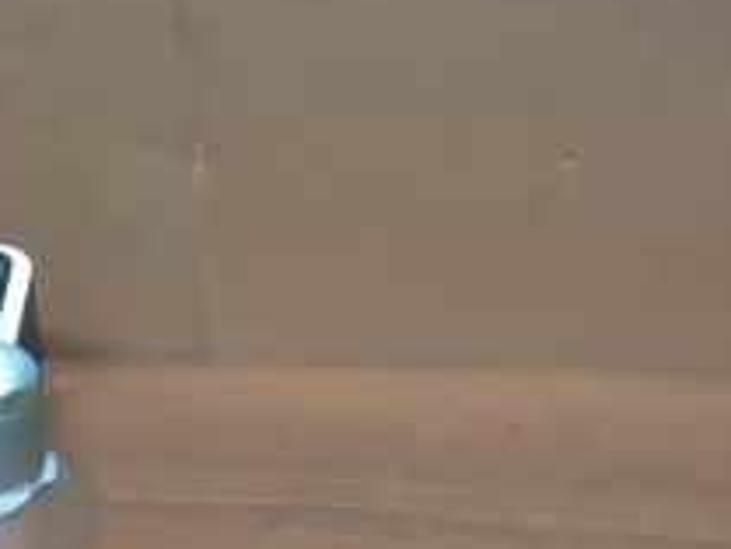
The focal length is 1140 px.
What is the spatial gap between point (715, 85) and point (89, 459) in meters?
0.349

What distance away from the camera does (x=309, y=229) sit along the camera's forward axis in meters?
0.618

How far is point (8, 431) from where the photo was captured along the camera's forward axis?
234 millimetres

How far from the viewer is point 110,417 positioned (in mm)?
581

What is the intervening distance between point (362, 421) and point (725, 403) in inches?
7.11

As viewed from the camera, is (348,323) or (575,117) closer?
(575,117)

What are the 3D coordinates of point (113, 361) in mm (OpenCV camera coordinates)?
(-149, 52, 655)

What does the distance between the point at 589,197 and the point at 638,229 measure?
0.097ft

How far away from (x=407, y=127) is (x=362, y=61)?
40mm

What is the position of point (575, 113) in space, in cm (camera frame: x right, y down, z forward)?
(10.0, -7.7, 58.3)

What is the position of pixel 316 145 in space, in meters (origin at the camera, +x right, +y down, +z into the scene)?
(-0.027, -0.066, 0.603)

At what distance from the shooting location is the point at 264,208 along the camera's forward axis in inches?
24.27

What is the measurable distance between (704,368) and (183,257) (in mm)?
285

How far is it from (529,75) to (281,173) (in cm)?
13.5

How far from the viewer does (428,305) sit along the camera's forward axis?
0.622m

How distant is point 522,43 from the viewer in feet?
1.890

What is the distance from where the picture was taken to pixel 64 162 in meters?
0.622

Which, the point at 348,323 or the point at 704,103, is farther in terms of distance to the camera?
the point at 348,323

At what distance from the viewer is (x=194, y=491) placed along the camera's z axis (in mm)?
507

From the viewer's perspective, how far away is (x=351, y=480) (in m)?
0.516
